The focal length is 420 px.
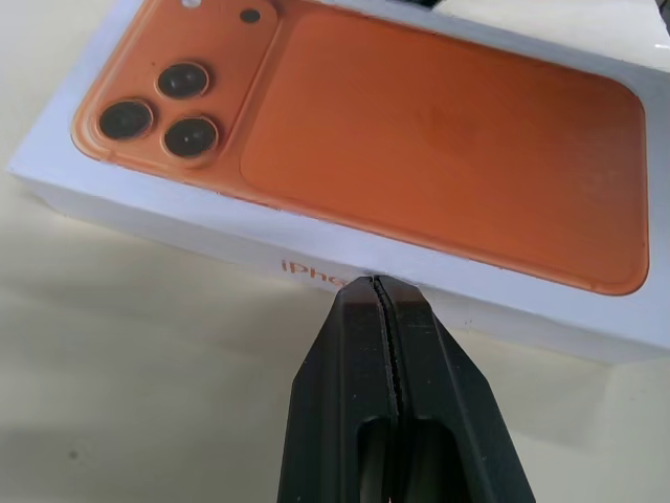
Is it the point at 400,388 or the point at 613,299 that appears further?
the point at 613,299

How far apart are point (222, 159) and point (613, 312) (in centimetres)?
9.5

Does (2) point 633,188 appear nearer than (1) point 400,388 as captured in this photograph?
No

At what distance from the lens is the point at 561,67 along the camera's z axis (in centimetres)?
11.3

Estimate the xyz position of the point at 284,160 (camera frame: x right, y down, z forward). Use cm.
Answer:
(-1.2, -2.2, 9.9)

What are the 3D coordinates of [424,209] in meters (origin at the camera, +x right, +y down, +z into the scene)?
(0.021, -0.010, 0.097)

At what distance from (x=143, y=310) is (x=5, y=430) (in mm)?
40

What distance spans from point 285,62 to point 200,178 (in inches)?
1.56

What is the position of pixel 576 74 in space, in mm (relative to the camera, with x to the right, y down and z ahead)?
(67, -49, 113)

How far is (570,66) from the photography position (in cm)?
11.4

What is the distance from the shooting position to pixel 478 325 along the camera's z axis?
10.1 centimetres

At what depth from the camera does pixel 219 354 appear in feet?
0.335

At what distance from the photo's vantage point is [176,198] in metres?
0.096

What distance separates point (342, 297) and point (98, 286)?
70mm

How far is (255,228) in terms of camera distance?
0.091m

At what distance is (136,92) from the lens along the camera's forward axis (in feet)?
0.341

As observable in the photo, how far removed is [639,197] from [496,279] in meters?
0.045

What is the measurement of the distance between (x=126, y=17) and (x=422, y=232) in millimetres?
101

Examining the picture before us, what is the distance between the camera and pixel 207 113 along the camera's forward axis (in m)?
0.102

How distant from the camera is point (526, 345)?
110mm
